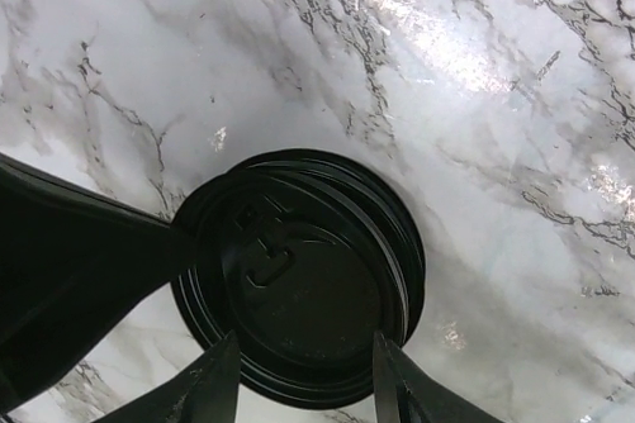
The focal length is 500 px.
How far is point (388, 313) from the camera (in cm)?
18.2
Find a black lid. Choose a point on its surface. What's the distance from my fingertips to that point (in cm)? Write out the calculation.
Where the fingertips would meet: at (304, 347), depth ≈ 14.9 cm
Black lid: at (309, 265), depth ≈ 18.5 cm
Forward = object depth − fingertip depth = 18.5 − 14.9 = 3.6 cm
Right of the fingertips ≈ 0.0 cm
Down from the fingertips ≈ -2.6 cm
Straight-line distance = √(forward² + right² + down²) = √(3.6² + 0.0² + (-2.6)²) = 4.4 cm
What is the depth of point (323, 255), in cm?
18.1
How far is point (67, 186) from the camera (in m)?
0.148
